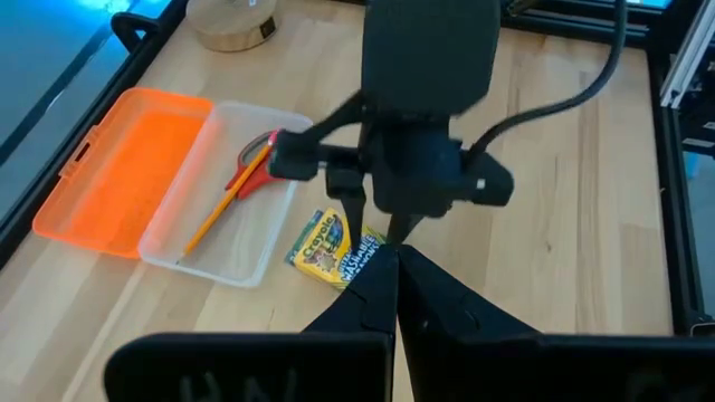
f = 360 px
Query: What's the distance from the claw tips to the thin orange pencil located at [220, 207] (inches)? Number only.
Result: 14
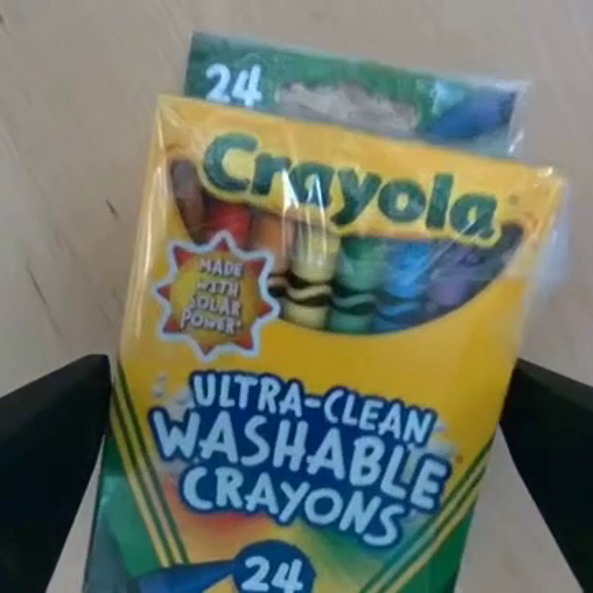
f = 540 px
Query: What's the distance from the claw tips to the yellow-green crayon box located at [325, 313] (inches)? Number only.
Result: 1
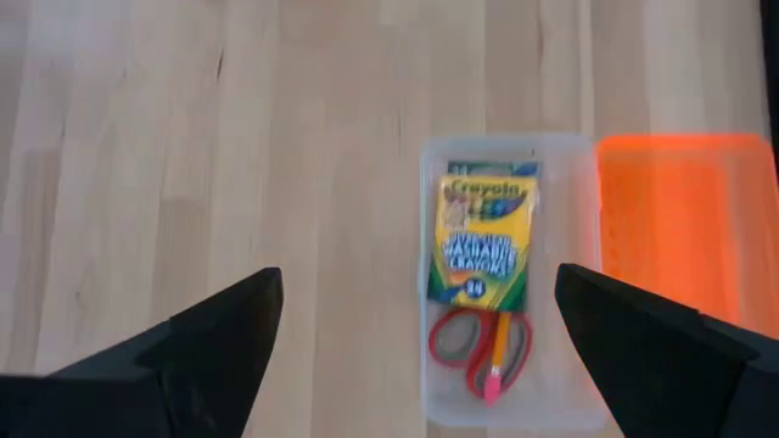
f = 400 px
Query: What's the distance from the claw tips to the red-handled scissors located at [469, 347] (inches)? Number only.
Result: 9
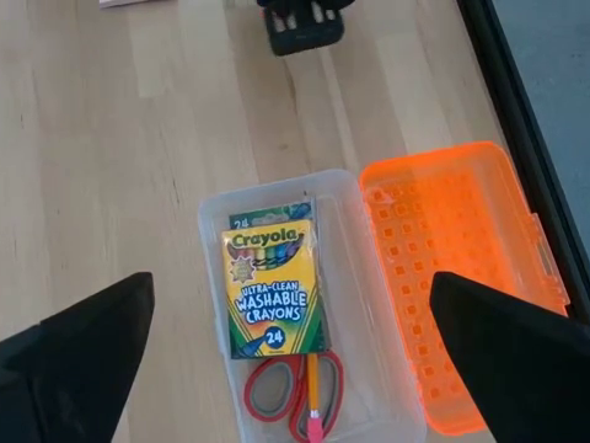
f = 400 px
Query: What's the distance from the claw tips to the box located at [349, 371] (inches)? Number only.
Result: 10
